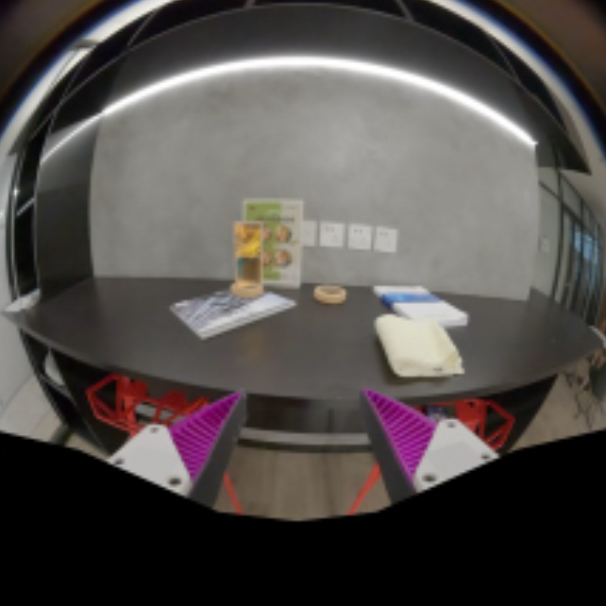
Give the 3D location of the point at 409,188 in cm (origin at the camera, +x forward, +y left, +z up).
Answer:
(79.7, -40.1, 42.7)

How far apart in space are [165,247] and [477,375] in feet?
3.693

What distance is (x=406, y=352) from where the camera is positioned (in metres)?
0.454

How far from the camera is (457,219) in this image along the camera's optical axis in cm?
82.3

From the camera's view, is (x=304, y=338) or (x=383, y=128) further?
(x=383, y=128)

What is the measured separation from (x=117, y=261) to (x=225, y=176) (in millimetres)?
666

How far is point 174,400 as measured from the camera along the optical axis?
67.2 centimetres

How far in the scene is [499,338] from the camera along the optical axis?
0.551 metres

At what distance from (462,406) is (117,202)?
163.1 centimetres

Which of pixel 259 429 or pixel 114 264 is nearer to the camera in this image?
pixel 114 264

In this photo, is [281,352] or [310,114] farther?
[310,114]

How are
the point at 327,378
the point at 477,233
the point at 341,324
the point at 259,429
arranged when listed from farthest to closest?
the point at 259,429 > the point at 477,233 > the point at 341,324 > the point at 327,378

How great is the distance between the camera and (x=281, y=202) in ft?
2.573

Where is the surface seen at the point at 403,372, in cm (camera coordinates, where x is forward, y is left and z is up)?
(42.7, -18.9, -13.1)

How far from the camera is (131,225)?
86.2 centimetres

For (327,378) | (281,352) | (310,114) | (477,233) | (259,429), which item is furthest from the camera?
(259,429)

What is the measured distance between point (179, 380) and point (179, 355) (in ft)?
0.280

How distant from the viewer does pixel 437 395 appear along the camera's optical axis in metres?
0.377

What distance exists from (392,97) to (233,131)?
0.644 meters

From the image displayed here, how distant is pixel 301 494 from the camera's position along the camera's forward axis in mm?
991

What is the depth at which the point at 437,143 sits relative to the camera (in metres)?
0.720

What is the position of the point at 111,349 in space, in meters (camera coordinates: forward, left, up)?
(0.428, 0.432, -0.110)

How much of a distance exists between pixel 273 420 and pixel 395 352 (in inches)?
39.40
